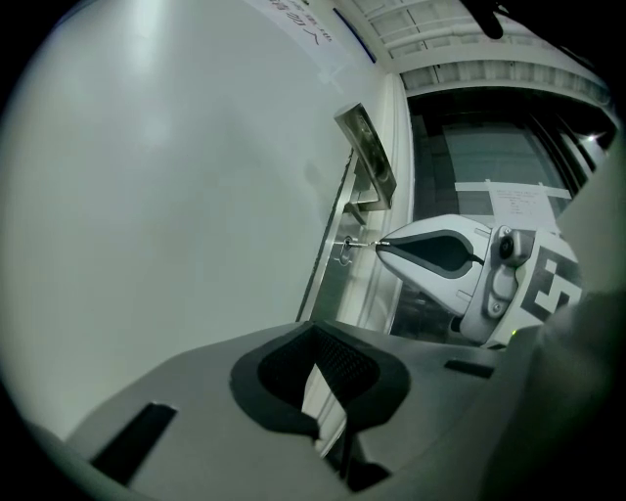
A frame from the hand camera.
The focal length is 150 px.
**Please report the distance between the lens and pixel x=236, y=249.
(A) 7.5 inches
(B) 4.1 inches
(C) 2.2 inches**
B

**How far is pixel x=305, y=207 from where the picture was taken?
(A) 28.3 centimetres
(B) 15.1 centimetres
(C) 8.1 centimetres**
B

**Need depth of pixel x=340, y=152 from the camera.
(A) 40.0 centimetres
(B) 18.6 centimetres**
B

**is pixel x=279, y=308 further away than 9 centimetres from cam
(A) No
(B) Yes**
B

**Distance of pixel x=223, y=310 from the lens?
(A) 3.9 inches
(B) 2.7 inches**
A

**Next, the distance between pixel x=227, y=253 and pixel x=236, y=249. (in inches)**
0.3 inches

